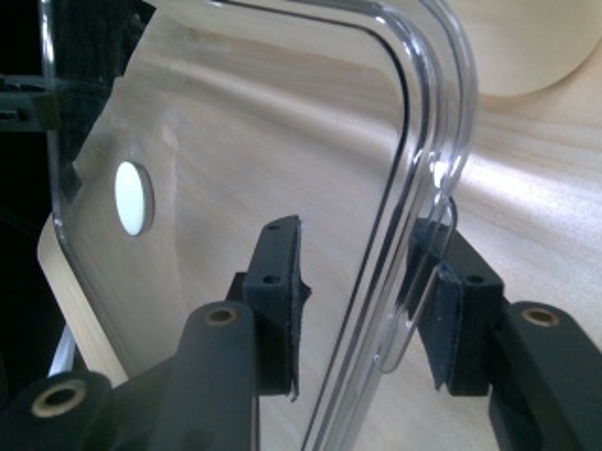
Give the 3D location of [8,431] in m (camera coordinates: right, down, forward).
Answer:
(-0.036, 0.025, 0.051)

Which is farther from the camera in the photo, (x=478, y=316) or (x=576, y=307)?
(x=576, y=307)

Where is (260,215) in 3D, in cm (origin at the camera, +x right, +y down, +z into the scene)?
(-2.0, -0.5, 20.3)

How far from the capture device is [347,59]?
0.192 meters

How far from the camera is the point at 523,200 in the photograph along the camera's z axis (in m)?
0.130

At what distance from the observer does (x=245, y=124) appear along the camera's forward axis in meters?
0.229

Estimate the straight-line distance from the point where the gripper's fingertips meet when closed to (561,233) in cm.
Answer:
6.7

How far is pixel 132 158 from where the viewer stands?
301mm

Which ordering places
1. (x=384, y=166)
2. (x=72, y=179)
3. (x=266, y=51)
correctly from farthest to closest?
(x=72, y=179) → (x=266, y=51) → (x=384, y=166)

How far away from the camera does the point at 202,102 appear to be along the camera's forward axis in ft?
0.860

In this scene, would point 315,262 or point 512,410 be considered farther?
point 315,262

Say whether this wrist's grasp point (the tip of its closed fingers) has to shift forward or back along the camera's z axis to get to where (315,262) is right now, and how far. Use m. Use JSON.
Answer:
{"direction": "forward", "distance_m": 0.063}

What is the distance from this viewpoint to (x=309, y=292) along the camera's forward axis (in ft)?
0.558

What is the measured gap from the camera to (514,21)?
10.3 cm

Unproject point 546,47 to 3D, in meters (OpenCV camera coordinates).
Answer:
(0.071, -0.051, 0.114)

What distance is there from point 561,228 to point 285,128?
133 mm

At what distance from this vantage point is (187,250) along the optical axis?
233 millimetres

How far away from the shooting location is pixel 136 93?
0.325 meters

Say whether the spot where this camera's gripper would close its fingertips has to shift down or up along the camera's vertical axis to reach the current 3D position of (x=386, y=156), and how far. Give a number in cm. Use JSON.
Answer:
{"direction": "up", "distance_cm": 3.4}

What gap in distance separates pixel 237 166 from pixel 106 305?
136 mm

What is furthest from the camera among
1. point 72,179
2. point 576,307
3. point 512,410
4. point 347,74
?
point 72,179

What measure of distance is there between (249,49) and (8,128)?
16.4 cm

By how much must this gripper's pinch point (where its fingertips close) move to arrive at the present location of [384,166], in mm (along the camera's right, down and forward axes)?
(21, -30, 54)

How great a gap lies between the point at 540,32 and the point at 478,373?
0.093 meters

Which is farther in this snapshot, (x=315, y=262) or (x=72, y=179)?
(x=72, y=179)

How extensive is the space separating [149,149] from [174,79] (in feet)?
0.172

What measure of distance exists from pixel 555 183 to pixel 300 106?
0.405ft
